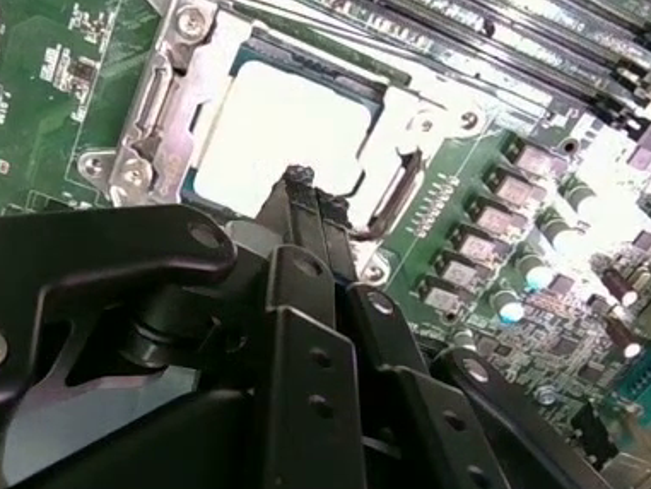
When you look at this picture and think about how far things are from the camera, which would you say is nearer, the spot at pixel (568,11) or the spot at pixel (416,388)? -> The spot at pixel (416,388)
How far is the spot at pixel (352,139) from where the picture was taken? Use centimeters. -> 19.1cm
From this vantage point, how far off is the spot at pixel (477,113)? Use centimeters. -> 19.8cm
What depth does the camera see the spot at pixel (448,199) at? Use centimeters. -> 21.1cm
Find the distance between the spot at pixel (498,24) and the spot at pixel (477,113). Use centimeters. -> 2.5cm
